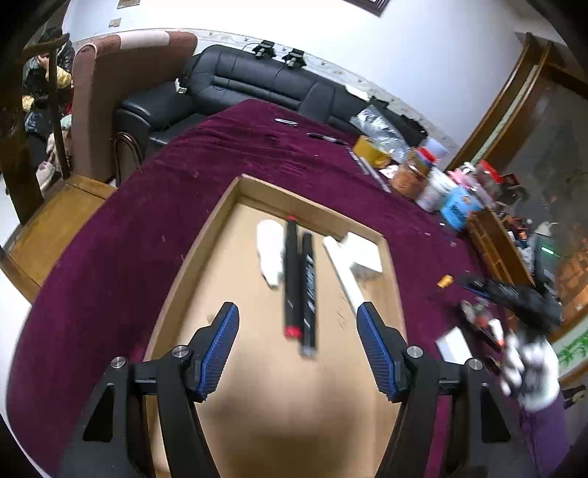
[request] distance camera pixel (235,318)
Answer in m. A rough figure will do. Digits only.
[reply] 0.11
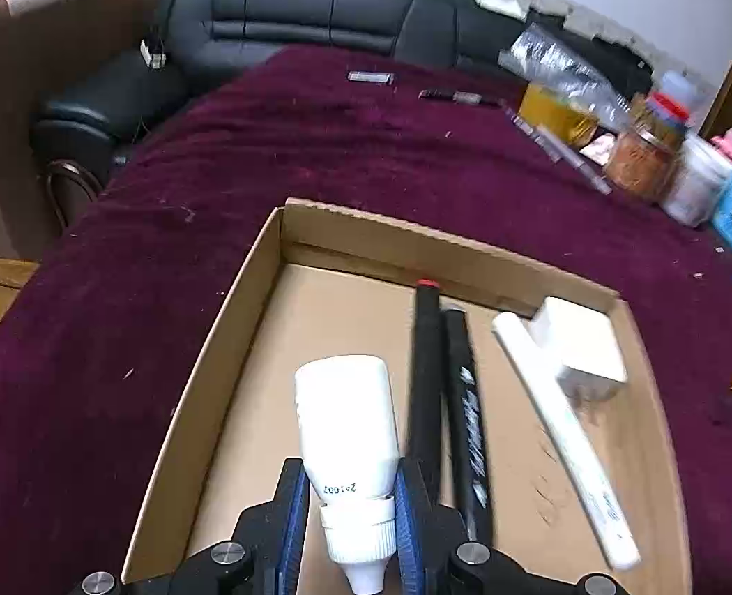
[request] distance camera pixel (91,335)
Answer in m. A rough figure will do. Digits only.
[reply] 0.17
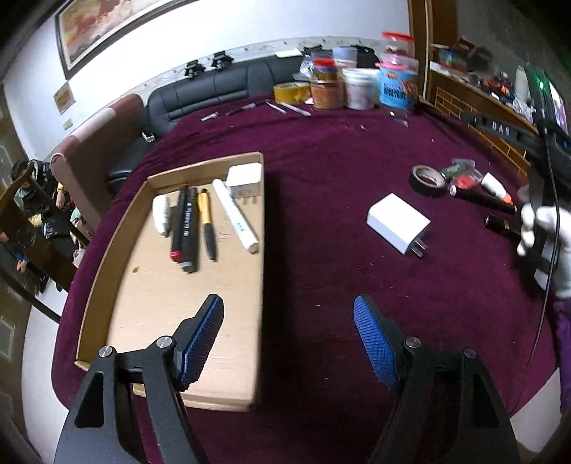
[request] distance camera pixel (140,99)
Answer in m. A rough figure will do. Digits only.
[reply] 1.22
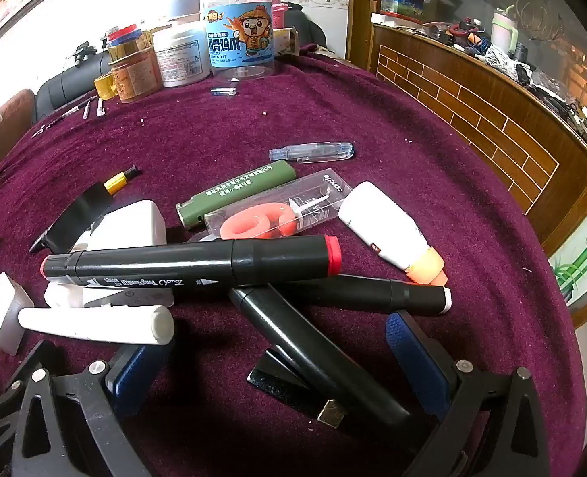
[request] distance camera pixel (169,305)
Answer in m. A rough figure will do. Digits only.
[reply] 0.11
